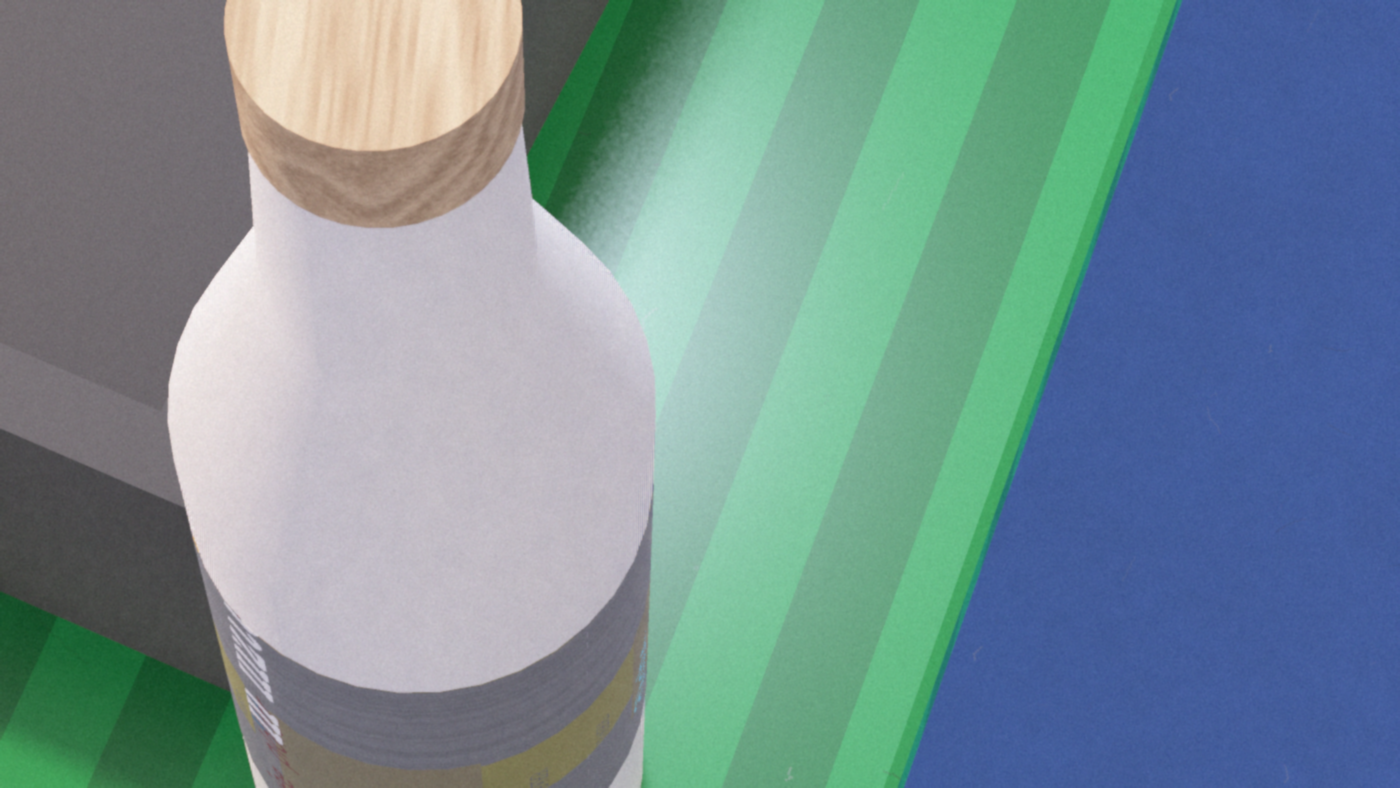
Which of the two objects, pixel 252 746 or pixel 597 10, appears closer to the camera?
pixel 252 746

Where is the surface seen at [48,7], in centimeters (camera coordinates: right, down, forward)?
(-11.0, -6.5, 64.6)

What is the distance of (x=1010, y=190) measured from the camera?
63.9 cm

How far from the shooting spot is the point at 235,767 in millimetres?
594

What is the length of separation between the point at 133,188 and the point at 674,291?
91 mm

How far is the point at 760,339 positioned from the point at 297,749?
0.464ft

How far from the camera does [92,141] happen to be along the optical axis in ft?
2.08

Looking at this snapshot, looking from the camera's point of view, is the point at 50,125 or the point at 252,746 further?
the point at 50,125

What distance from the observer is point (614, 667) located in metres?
0.51

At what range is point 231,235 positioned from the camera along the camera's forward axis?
0.63 meters

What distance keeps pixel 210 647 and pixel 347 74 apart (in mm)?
217

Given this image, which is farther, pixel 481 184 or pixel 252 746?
pixel 252 746

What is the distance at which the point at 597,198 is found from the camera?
0.64m

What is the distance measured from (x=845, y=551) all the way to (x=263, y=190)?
225mm

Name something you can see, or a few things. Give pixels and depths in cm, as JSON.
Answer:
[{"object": "bottle", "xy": [414, 422], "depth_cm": 43.2}]

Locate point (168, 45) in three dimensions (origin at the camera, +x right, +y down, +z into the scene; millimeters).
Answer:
(-90, -59, 643)

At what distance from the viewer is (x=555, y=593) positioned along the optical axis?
1.520ft

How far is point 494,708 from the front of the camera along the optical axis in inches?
19.23
